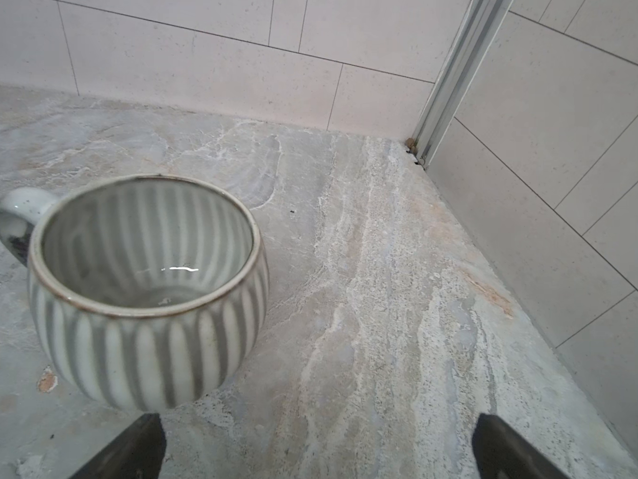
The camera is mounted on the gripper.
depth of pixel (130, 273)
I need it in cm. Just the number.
17.6
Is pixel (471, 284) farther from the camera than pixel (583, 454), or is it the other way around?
pixel (471, 284)
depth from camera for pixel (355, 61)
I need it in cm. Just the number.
42.3
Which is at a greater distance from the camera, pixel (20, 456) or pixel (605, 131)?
pixel (605, 131)
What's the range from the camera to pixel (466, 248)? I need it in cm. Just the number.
32.2
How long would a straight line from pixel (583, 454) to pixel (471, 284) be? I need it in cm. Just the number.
12.8
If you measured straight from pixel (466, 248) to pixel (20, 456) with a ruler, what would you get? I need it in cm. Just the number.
34.5
